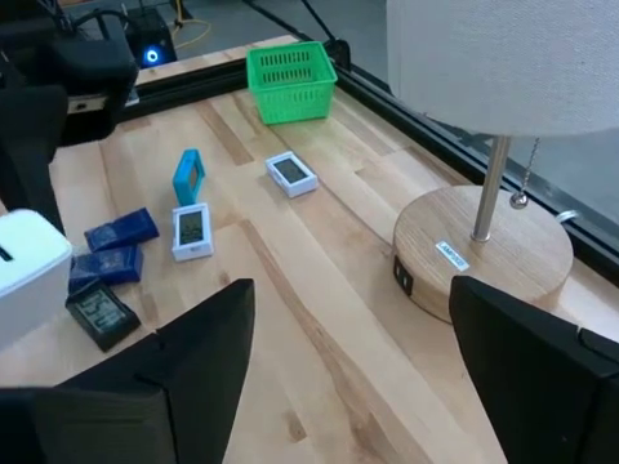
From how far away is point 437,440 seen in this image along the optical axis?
0.261m

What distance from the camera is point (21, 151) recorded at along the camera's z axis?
17.9 cm

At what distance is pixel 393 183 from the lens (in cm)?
45.6

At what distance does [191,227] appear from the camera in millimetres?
407

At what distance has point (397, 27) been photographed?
0.216 meters

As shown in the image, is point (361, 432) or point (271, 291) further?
point (271, 291)

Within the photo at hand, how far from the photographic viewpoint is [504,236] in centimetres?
33.6

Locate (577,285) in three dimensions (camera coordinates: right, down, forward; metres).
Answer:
(0.220, 0.044, 0.334)

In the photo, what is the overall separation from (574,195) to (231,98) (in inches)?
63.71

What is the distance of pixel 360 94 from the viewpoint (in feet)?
1.971

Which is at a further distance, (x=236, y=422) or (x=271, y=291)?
(x=271, y=291)

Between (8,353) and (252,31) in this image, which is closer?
(8,353)

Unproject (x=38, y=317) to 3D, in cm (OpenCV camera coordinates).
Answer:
(-10.6, 3.3, 16.5)

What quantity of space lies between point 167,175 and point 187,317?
0.453 metres

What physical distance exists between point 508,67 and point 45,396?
19.9cm

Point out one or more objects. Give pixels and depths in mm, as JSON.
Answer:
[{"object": "screen", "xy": [191, 228], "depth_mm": 406}]

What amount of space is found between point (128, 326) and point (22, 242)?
0.638ft

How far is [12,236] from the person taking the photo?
156 millimetres
